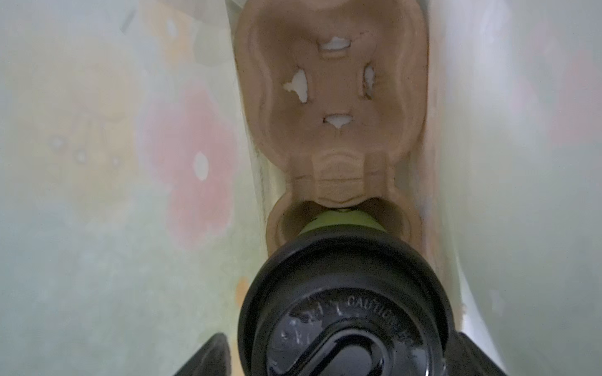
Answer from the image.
Looking through the camera, point (x=340, y=352) is about 9.5 cm away.
As far as I can tell, point (x=356, y=313) is 9.4 cm from the camera.
The actual distance between point (x=340, y=352) and point (x=201, y=375) is close to 4.4 cm.
